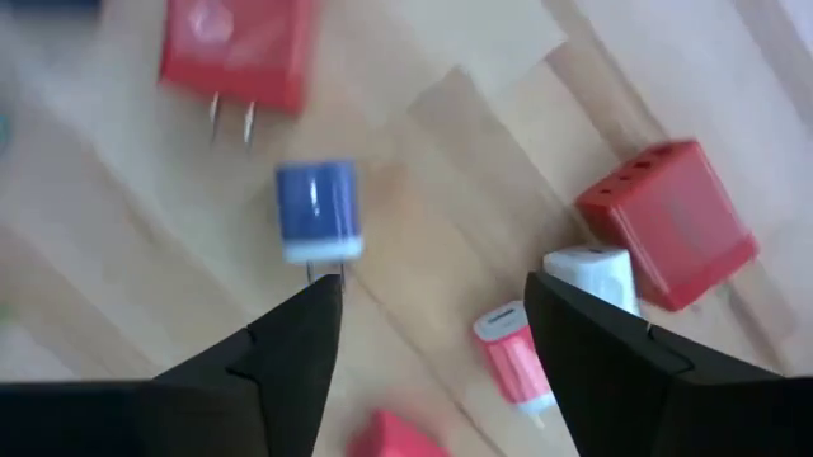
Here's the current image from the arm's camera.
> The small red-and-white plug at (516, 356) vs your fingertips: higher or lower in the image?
In the image, the small red-and-white plug at (516, 356) appears lower than the fingertips.
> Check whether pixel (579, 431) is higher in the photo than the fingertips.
No.
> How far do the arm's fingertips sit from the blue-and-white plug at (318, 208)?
About 59 millimeters.
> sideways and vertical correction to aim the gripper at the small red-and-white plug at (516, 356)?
Right by 33 millimeters / down by 49 millimeters.
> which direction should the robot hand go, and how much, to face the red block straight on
Right by 92 millimeters / up by 1 millimeter.
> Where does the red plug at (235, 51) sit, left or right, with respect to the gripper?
Left.
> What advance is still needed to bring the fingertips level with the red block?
About 55 millimeters.
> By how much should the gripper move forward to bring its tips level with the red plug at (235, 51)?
About 51 millimeters.
